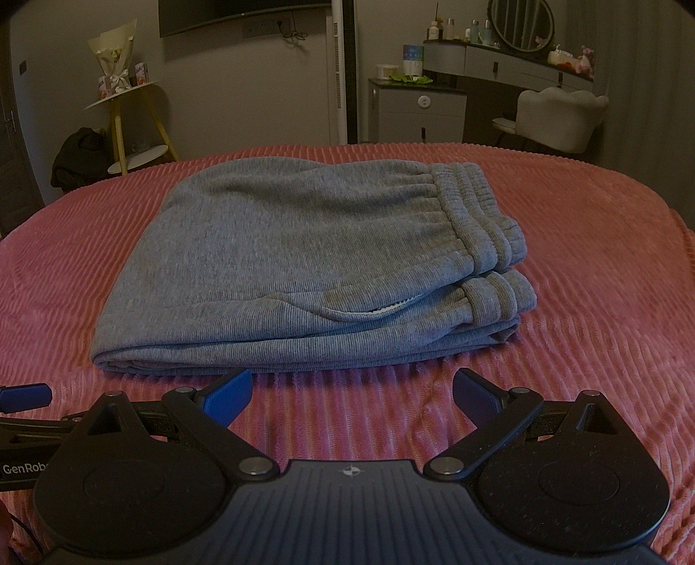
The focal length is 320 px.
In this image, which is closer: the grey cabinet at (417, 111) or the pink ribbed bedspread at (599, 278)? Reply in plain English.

Looks like the pink ribbed bedspread.

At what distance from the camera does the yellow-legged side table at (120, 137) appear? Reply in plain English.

Around 46.1 inches.

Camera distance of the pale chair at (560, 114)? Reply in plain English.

Close to 41.3 inches.

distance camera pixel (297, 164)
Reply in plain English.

Estimated at 13.2 inches.

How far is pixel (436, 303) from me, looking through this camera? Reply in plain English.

Maybe 9.0 inches.

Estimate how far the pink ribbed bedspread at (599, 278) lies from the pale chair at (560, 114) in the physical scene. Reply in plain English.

My estimate is 49.4 inches.

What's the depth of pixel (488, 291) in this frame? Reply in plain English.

It's about 8.7 inches away.

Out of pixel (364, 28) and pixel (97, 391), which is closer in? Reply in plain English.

That's pixel (97, 391).

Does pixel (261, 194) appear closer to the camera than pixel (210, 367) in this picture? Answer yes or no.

No

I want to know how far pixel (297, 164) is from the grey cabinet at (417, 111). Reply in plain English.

About 47.9 inches.

